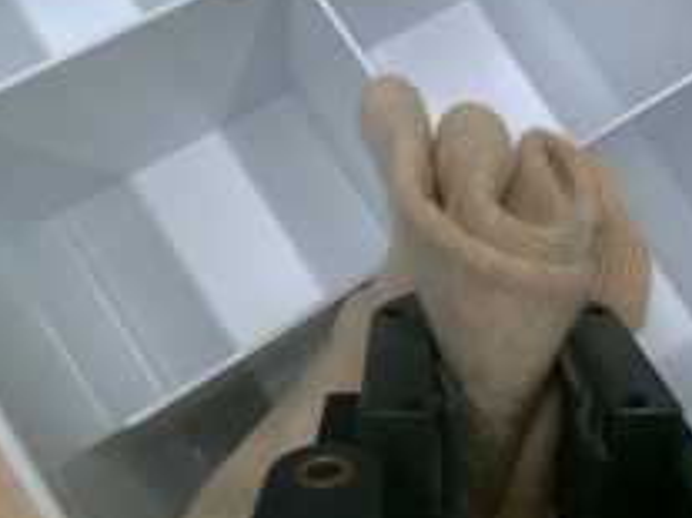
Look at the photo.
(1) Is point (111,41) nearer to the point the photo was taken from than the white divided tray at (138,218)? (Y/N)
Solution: Y
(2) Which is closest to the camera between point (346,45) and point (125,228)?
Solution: Point (346,45)
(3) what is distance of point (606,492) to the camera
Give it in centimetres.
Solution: 6.8 cm
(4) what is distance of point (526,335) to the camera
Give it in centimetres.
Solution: 7.9 cm
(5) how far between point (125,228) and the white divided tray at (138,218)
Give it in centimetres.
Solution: 0.4 cm
